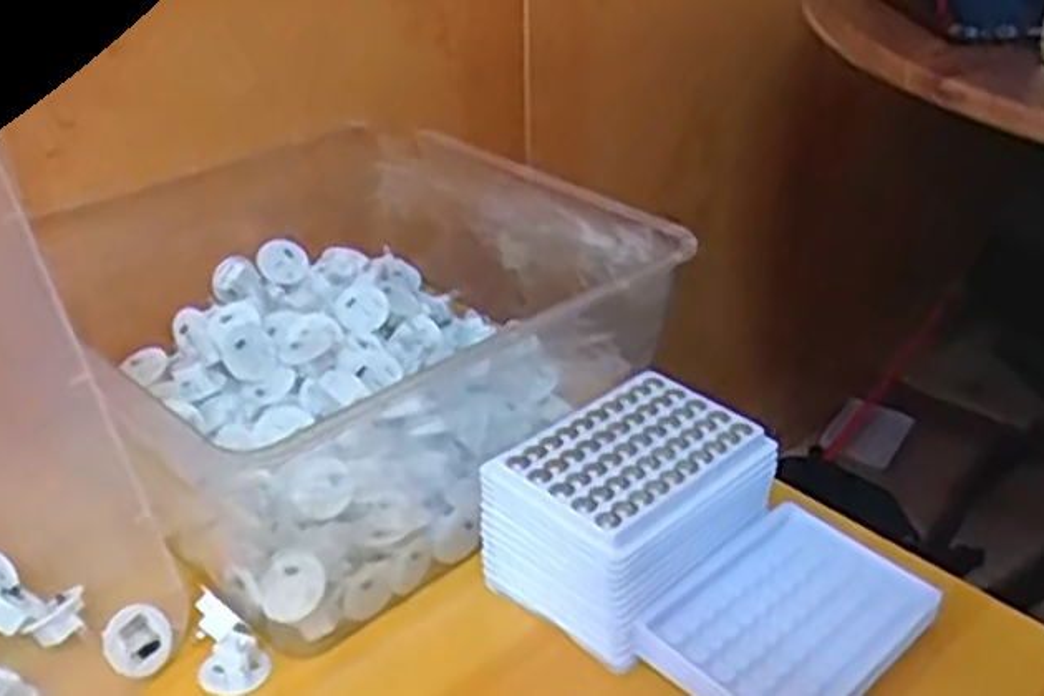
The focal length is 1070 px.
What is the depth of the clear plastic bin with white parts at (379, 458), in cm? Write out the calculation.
Opposite edges: (134, 467), (686, 231)
Actual size ≈ 36.1 cm
Size in pixels = √((686 − 134)² + (467 − 231)²) = 600 px
Depth = focal length × actual size / size in pixels = 1070 × 36.1 / 600 = 64.4 cm
